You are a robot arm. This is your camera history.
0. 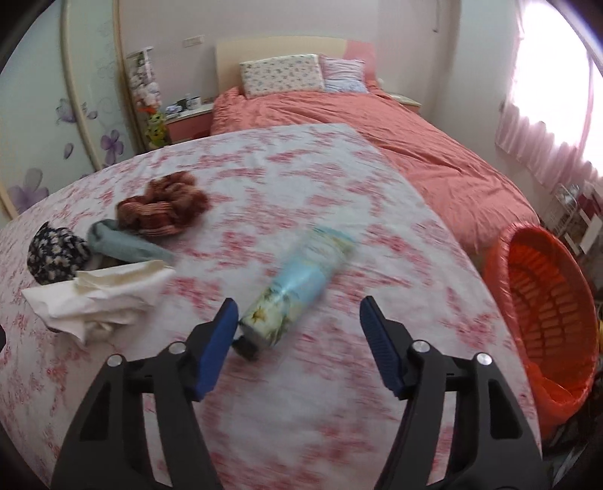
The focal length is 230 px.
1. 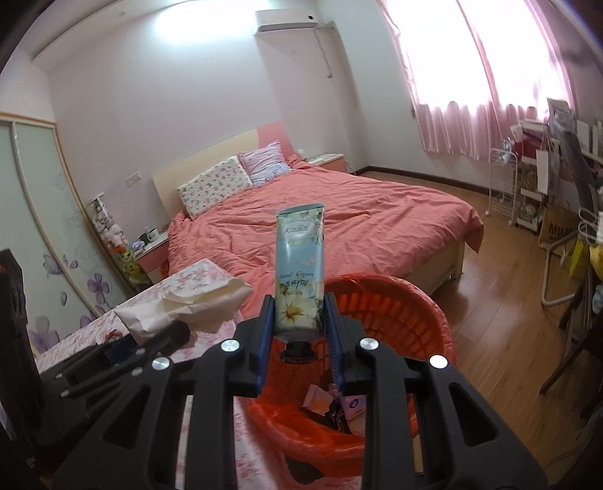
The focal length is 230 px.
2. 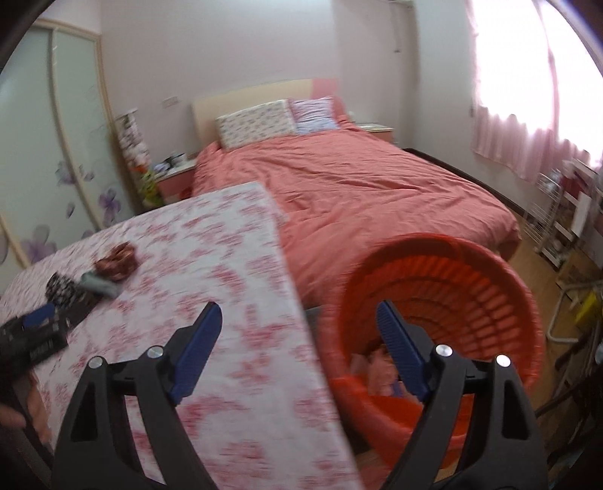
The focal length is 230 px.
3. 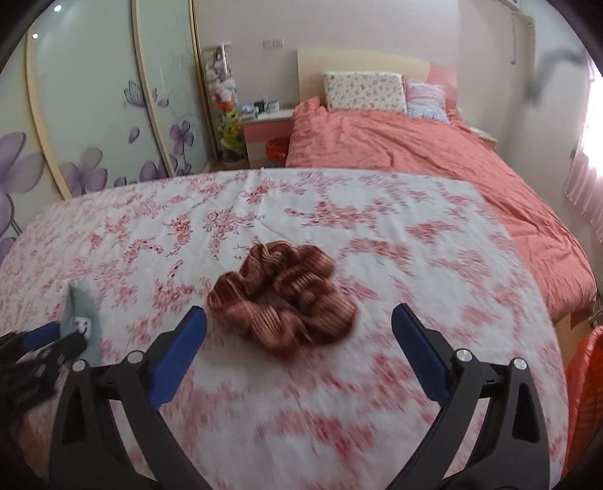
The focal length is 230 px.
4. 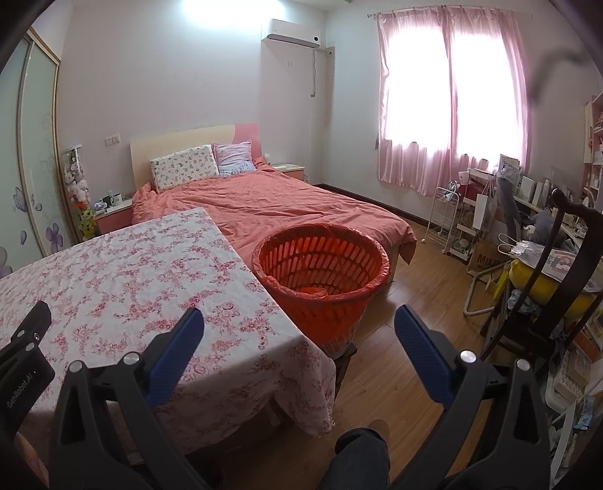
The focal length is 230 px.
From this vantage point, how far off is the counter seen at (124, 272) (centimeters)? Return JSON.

{"result_cm": 38.1}

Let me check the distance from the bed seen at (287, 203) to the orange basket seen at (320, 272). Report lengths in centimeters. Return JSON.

{"result_cm": 95.8}

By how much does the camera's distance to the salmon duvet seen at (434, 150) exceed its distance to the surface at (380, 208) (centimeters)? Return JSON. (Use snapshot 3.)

{"result_cm": 80.6}

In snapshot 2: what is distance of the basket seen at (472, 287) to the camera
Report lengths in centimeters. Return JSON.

{"result_cm": 28.0}

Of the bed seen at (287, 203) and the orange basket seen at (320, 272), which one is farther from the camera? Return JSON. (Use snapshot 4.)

{"result": "bed"}

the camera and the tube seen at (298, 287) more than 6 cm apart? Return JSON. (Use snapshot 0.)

{"result": true}

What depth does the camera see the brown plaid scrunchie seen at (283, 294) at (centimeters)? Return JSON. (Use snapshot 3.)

{"result_cm": 14.2}

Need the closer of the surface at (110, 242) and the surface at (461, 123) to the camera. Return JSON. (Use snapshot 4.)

{"result": "surface at (110, 242)"}

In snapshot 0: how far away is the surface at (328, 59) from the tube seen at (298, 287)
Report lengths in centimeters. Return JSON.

{"result_cm": 226.0}

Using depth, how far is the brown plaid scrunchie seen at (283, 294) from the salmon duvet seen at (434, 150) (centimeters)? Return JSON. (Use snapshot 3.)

{"result_cm": 129.9}

